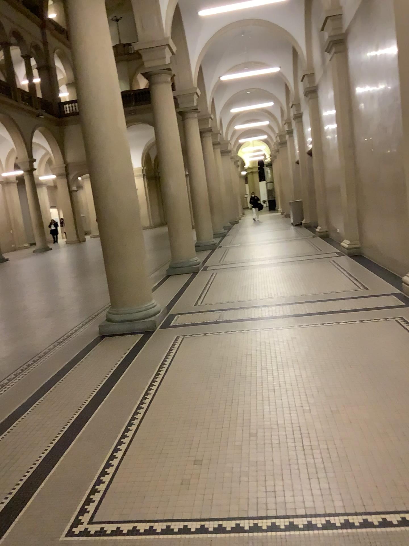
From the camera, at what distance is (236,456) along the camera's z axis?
8.39 feet

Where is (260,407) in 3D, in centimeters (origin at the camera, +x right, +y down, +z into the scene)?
(39, 96, 312)

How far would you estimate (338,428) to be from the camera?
2709 mm

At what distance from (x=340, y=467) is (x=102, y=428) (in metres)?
1.58

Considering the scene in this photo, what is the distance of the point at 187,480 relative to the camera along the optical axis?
239cm

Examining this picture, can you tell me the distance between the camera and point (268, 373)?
3680 millimetres

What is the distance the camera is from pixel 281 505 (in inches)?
83.3

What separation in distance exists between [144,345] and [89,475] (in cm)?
223

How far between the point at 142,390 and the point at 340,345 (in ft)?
5.95

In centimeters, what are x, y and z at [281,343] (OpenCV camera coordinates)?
(74, 73, 435)

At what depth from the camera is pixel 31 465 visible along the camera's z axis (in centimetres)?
272

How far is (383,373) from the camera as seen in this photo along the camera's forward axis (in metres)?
3.41

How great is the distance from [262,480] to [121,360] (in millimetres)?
2340

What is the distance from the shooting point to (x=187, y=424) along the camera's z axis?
2996 mm

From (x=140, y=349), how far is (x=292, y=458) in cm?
244

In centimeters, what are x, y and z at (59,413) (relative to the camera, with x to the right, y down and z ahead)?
(-108, 110, 339)

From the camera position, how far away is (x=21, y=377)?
14.0 feet
